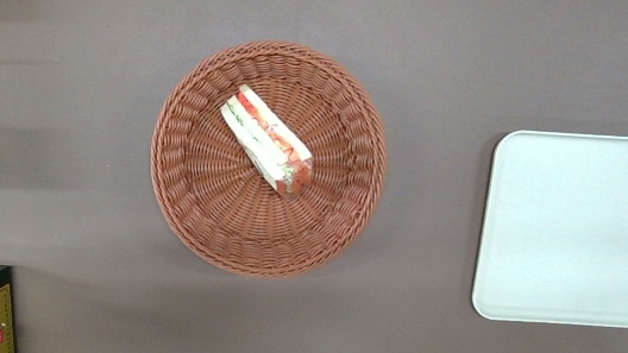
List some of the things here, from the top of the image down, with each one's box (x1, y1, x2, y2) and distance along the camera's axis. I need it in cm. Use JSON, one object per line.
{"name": "brown wicker basket", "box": [152, 42, 385, 277], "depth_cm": 62.5}
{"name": "wrapped sandwich", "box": [220, 84, 313, 198], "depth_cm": 50.9}
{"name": "white tray", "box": [472, 131, 628, 327], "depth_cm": 63.9}

